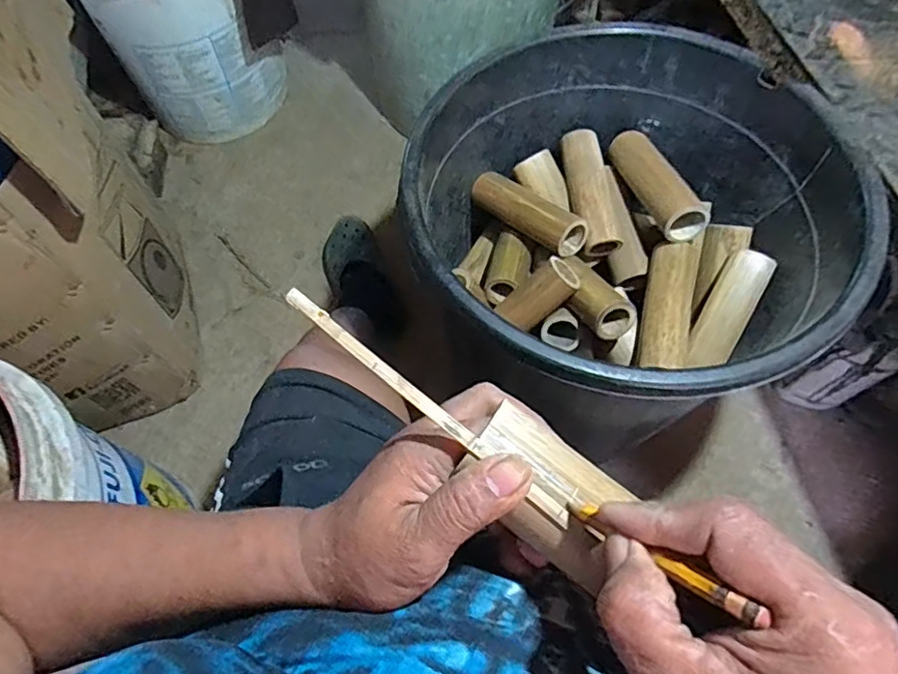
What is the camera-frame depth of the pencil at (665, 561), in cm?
21.5
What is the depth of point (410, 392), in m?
0.261
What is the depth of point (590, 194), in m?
0.788
